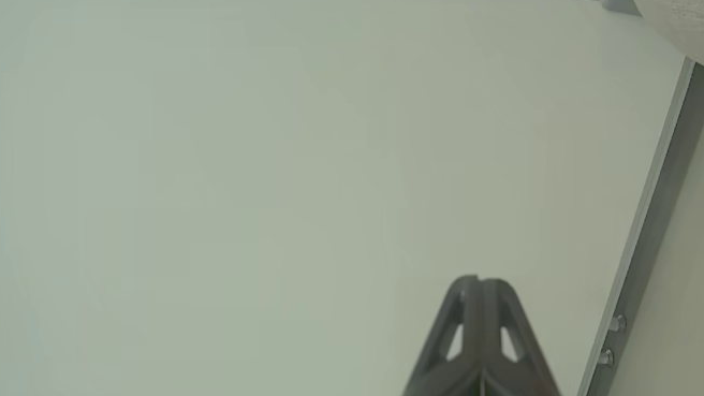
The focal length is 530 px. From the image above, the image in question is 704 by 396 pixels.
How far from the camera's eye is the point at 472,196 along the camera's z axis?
859 millimetres

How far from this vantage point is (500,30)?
766 mm

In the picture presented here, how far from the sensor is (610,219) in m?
0.848

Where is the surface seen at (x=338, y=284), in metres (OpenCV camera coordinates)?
(-0.021, 0.154, 0.942)

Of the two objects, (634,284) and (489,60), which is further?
(634,284)

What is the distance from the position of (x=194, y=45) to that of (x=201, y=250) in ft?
1.064

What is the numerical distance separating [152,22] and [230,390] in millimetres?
650

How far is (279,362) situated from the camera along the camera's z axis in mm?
1010

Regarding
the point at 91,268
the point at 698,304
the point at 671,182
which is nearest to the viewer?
the point at 698,304

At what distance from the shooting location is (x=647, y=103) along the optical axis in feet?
2.540

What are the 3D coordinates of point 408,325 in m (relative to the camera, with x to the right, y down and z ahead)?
(0.103, 0.237, 0.960)

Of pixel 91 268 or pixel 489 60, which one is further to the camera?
pixel 91 268

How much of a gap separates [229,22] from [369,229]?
0.366 meters

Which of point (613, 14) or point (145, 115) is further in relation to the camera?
point (145, 115)

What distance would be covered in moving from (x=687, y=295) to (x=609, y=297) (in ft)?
0.506

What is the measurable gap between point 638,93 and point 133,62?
2.454 feet

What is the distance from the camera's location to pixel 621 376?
3.121 ft

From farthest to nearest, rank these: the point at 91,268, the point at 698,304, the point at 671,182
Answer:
the point at 91,268 > the point at 671,182 > the point at 698,304

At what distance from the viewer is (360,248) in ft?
2.990

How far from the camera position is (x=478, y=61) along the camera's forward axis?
0.785 meters

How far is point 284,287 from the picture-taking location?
0.952 m

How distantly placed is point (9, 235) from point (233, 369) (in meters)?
0.419

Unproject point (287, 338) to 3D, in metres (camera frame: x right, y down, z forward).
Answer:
(-0.116, 0.259, 0.990)
